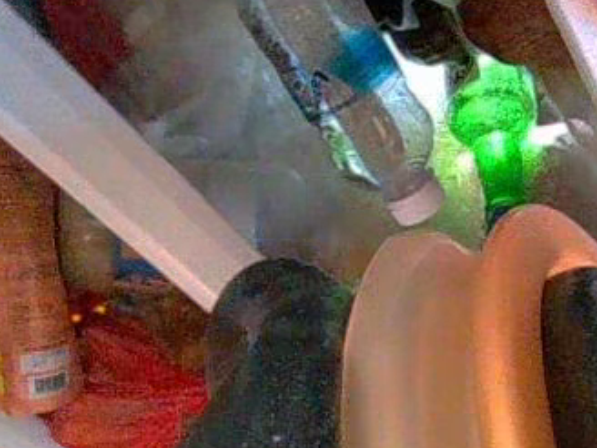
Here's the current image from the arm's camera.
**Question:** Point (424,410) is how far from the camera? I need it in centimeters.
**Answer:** Depth: 7.2 cm.

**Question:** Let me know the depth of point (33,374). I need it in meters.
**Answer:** It's 0.392 m away.

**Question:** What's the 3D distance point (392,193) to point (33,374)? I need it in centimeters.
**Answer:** Around 20.6 cm, point to point.

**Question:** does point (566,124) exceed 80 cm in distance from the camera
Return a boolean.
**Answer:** False

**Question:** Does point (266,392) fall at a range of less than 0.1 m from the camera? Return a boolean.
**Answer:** True

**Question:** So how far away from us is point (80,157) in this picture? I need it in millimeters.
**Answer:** Around 222 mm.

